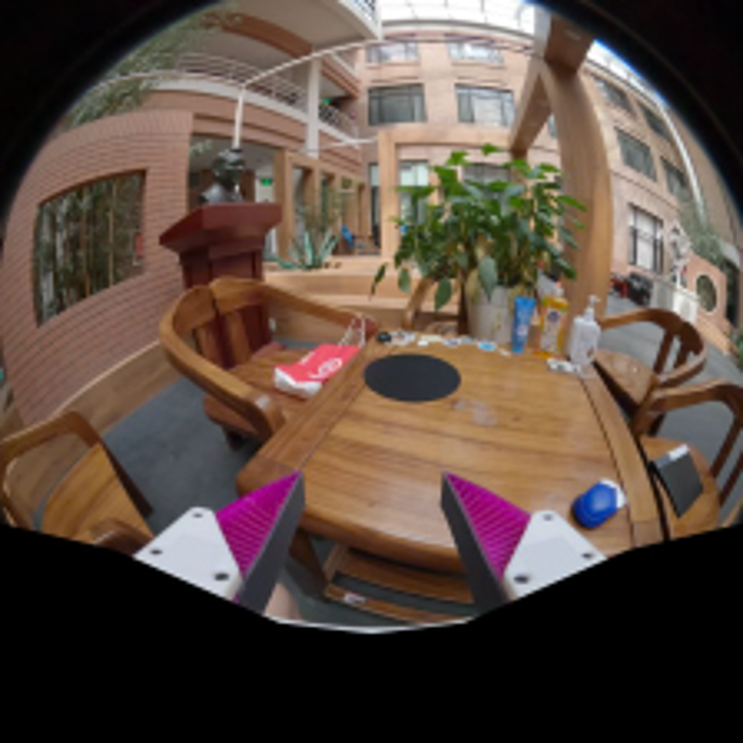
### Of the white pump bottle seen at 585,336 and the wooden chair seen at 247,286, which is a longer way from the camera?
wooden chair

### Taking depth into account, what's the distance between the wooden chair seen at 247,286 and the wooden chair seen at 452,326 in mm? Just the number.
1058

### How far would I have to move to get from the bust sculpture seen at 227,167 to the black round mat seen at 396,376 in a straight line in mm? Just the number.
1578

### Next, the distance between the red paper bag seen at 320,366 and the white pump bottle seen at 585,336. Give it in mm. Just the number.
851

